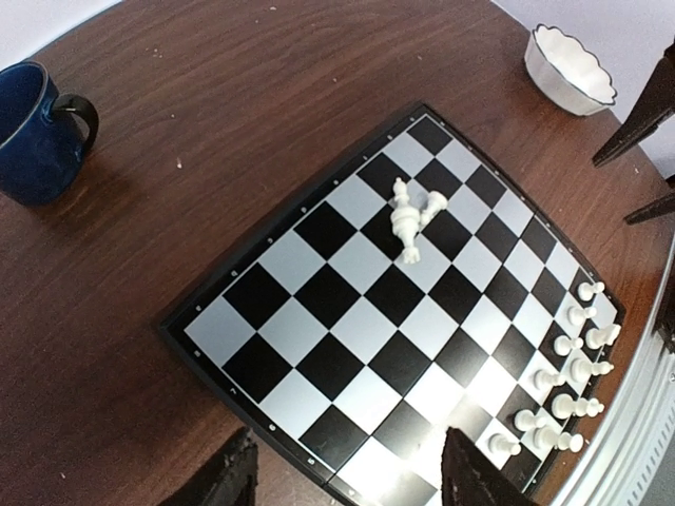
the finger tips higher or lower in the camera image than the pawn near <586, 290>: lower
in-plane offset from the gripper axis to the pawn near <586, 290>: right: 20 cm and down: 4 cm
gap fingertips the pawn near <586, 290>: 26 cm
